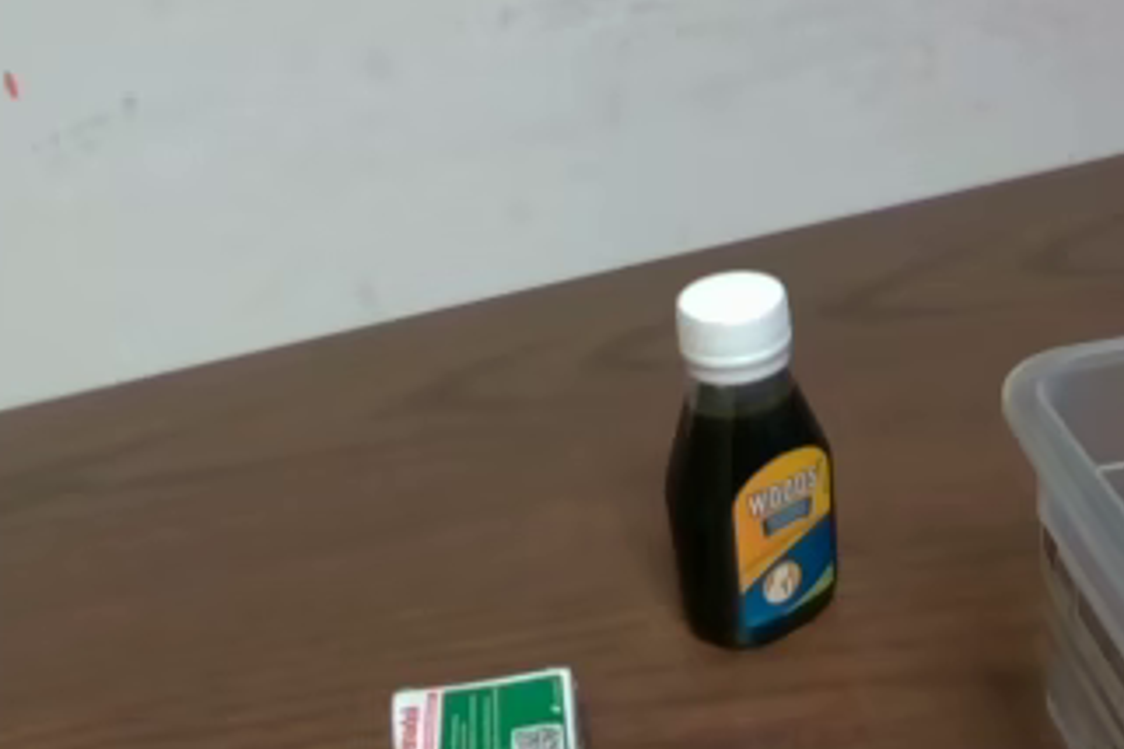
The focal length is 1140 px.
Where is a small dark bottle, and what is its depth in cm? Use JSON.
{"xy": [751, 453], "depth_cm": 31.5}
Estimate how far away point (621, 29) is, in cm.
55.1
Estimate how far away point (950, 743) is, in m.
0.302
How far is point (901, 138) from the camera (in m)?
0.585
